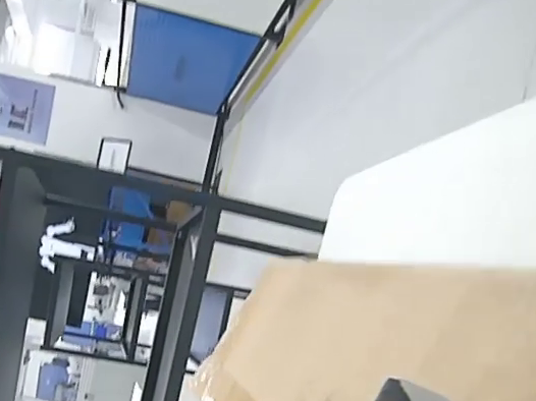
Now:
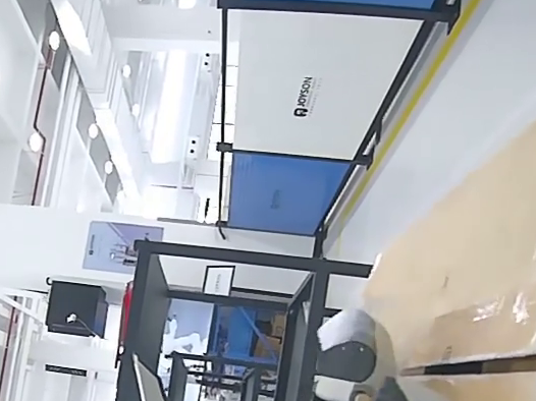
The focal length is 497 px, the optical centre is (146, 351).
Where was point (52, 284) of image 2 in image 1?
out of view
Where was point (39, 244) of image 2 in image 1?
out of view
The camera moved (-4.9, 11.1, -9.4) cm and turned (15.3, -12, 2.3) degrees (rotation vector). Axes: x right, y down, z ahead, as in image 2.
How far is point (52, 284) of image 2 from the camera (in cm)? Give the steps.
Same point in image 1: out of view, so can't triangulate
Estimated depth ≈ 370.7 cm
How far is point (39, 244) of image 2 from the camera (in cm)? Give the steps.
Same point in image 1: out of view, so can't triangulate
Estimated depth ≈ 381.9 cm
